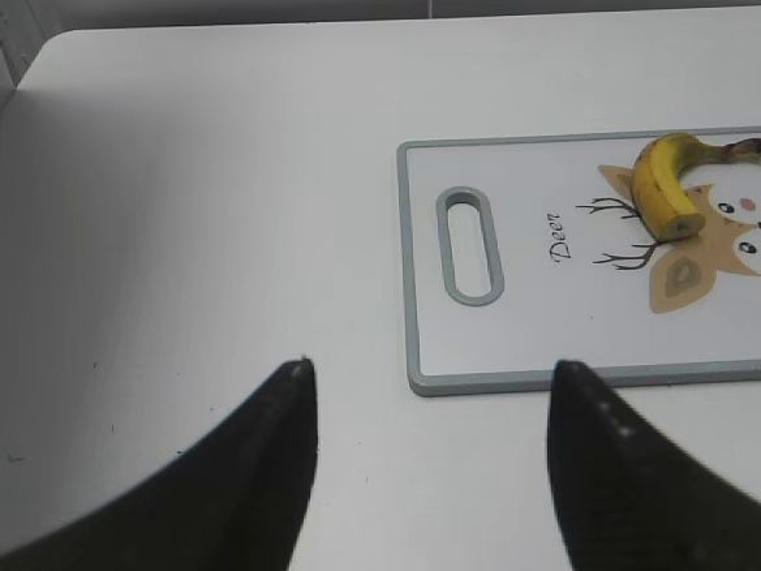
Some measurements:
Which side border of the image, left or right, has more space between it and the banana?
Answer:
left
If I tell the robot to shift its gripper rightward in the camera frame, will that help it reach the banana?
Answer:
yes
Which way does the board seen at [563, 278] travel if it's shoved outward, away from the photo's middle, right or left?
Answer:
right
